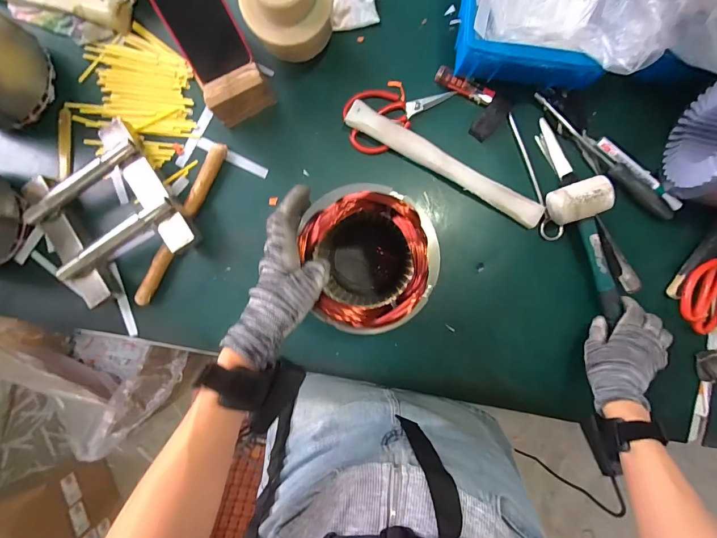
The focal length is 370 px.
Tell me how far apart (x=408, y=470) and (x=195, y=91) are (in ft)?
1.844

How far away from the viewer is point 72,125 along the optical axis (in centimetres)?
53.4

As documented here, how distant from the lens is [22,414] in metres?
1.238

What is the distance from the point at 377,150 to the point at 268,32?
0.644 ft

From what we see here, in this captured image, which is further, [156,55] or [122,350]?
[122,350]

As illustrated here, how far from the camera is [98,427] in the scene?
83.4 cm

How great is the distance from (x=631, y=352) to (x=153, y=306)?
25.30 inches

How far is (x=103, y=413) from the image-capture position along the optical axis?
0.832 meters

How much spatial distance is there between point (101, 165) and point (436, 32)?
0.492 m

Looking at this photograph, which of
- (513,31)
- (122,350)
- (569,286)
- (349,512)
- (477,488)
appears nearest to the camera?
(349,512)

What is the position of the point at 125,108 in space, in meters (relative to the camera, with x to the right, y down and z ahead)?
(-0.337, -0.231, 0.532)

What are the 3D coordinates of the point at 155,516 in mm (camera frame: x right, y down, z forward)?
(-144, 175, 262)

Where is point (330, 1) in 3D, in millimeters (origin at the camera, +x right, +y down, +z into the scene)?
(-34, -321, 443)

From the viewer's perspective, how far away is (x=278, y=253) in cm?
34.5

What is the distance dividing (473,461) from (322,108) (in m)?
0.516

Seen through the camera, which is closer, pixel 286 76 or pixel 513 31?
pixel 513 31

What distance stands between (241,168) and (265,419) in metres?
0.346

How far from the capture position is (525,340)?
53.0 cm

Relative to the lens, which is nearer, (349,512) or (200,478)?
(200,478)

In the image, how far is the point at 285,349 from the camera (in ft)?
1.671

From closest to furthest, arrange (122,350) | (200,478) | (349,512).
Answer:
(200,478) < (349,512) < (122,350)

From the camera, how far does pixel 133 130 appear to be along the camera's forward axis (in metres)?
0.524

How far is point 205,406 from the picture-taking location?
302 mm
